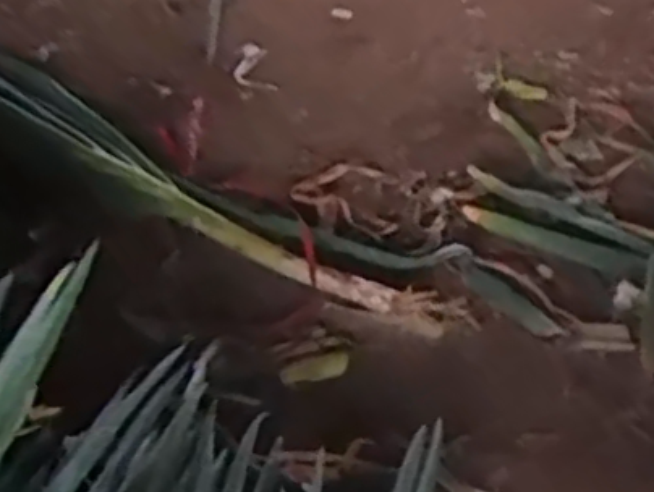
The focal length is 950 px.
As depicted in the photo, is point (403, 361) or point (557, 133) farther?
point (557, 133)

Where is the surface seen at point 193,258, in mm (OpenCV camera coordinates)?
(-133, 12, 942)

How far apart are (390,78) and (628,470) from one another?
651 millimetres

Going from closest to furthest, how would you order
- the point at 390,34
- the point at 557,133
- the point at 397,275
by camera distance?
the point at 397,275 → the point at 557,133 → the point at 390,34

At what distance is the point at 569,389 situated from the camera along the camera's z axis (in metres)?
0.818

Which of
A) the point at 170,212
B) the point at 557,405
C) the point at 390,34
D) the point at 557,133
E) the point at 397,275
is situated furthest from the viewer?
the point at 390,34

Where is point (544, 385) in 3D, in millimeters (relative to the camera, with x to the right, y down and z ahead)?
(188, 121, 819)

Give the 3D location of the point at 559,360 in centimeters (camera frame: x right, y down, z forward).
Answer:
(20.5, 10.1, 83.7)

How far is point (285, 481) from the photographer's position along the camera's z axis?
73.6 cm

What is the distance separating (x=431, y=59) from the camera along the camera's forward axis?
4.207ft

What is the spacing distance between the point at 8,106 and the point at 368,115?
1.423 feet

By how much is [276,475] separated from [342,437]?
0.070 meters

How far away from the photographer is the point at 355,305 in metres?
0.892

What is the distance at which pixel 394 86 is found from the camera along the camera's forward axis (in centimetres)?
123.7

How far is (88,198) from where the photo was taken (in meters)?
1.046

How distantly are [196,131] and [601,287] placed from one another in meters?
0.491

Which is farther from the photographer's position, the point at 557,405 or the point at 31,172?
the point at 31,172

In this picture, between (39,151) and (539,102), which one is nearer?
(39,151)

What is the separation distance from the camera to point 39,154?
3.446 feet

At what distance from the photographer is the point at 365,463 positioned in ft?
2.486

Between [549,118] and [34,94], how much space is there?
622 millimetres

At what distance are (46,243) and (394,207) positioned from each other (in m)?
0.370

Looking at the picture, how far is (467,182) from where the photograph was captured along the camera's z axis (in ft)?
3.391
